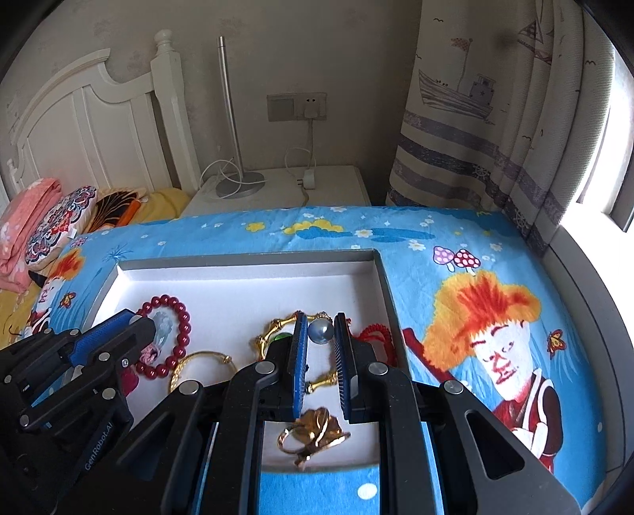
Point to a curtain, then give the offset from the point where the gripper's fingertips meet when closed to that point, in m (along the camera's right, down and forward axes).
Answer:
(495,119), offset (0.349, -0.317, 0.195)

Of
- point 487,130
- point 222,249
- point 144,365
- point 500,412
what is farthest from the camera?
point 487,130

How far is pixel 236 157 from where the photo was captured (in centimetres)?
64.7

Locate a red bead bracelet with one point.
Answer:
(184, 317)

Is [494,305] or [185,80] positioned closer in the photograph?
[494,305]

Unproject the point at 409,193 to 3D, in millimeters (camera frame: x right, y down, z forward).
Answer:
(196, -145, 487)

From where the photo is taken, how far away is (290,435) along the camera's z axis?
0.133 metres

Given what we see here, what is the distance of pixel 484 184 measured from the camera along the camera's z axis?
39.2 cm

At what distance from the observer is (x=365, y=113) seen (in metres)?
0.639

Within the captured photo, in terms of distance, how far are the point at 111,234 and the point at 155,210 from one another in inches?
14.48

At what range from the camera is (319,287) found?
22.4 centimetres

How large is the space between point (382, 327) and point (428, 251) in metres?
0.130

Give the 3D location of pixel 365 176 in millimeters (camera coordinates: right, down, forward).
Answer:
(163, -290, 789)

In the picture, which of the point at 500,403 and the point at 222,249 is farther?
the point at 222,249

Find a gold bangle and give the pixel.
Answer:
(198, 359)

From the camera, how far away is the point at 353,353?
0.085 m

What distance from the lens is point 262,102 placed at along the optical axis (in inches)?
24.01

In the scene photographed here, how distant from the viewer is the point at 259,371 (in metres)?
0.073

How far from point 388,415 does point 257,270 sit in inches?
7.53

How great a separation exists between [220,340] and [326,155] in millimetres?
696
